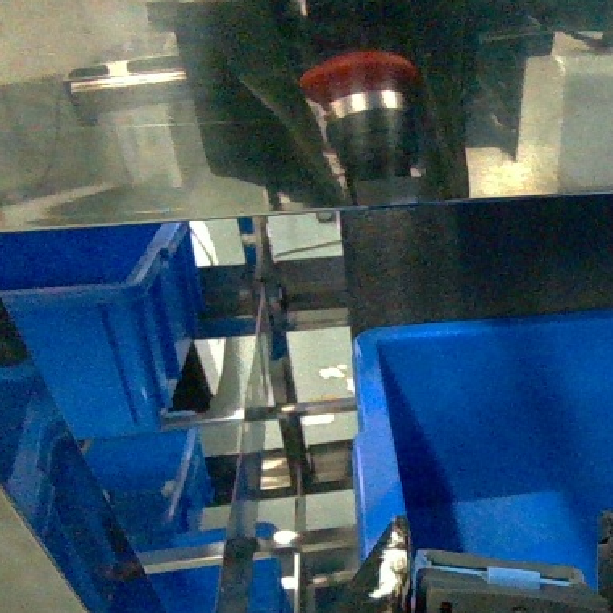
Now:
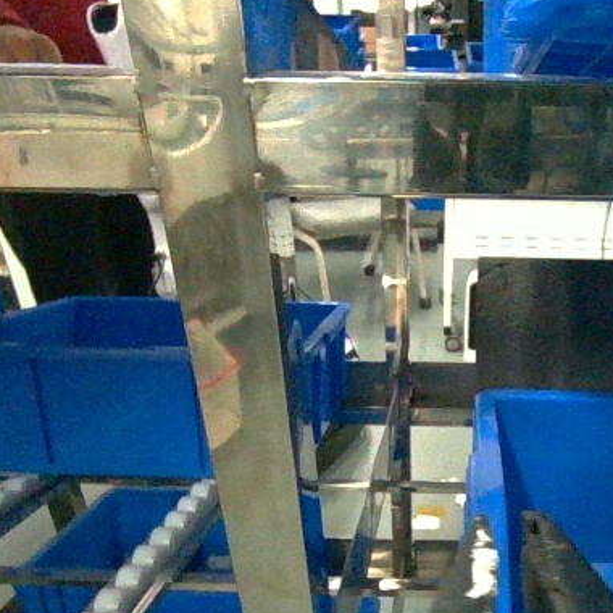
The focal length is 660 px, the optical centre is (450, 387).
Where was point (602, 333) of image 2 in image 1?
[495, 246]
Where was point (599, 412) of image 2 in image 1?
[498, 340]
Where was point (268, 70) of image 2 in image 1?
out of view
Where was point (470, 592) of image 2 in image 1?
on the gripper
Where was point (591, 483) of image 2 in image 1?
[494, 415]
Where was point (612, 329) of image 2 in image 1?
[506, 242]
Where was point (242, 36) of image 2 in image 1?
out of view
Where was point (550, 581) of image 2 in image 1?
on the gripper
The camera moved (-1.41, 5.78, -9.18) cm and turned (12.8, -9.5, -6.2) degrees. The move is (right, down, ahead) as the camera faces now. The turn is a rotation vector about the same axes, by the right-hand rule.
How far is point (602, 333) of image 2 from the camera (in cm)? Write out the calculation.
In image 1: (495, 246)
Lens distortion: small
Without the rotation = (495, 246) rotated by (-12.8, 9.5, 6.2) degrees = (612, 406)
Disparity in y = 406 - 333 = 73 px
Pixels from centre = 406 - 387 = 19 px
Depth = (focal length * move down - pixels from centre * move ahead) / disparity = (660 * 5.78 - 19 * (-9.18)) / 73 = (3814.8 - (-174.42)) / 73 = 3989.22 / 73 = 54.6 cm
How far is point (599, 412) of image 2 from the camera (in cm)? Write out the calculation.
In image 1: (498, 340)
Lens distortion: small
Without the rotation = (498, 340) rotated by (-12.8, 9.5, 6.2) degrees = (609, 501)
Disparity in y = 501 - 412 = 89 px
Pixels from centre = 501 - 387 = 114 px
Depth = (focal length * move down - pixels from centre * move ahead) / disparity = (660 * 5.78 - 114 * (-9.18)) / 89 = (3814.8 - (-1046.52)) / 89 = 4861.32 / 89 = 54.6 cm
